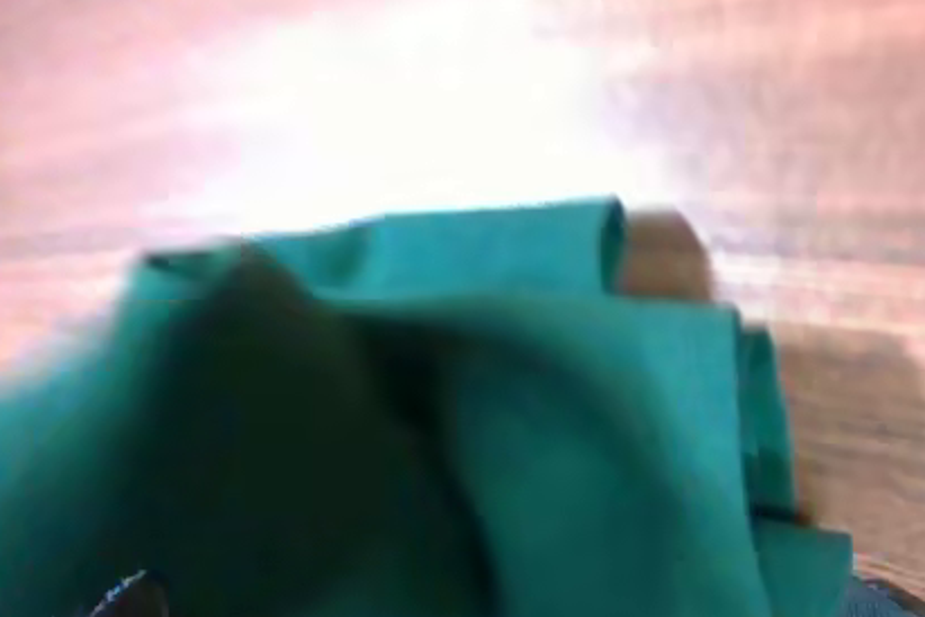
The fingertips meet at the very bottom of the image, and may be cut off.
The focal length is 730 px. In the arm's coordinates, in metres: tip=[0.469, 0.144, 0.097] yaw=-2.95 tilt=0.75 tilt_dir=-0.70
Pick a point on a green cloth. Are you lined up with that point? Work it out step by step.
Green cloth: pixel (430, 455)
Spot straight below the gripper: (709, 537)
Offset right in the picture: about -0.078 m
Offset up in the picture: about 0.017 m
Picture right, in the arm's axes = (cos(yaw), sin(yaw)) = (cos(-2.95), sin(-2.95)) = (-0.982, -0.190)
Picture up, in the arm's axes = (-sin(yaw), cos(yaw)) = (0.190, -0.982)
Move = offset right * picture right + offset up * picture up = -0.078 * (-0.982, -0.190) + 0.017 * (0.190, -0.982) = (0.080, -0.002) m
Target = tip + move = (0.469, 0.144) + (0.080, -0.002) = (0.549, 0.142) m
Length of the move = sqrt(0.080^2 + (-0.002)^2) = 0.080 m
Lined up (within 0.02 m)? 0.080 >= 0.02, so no
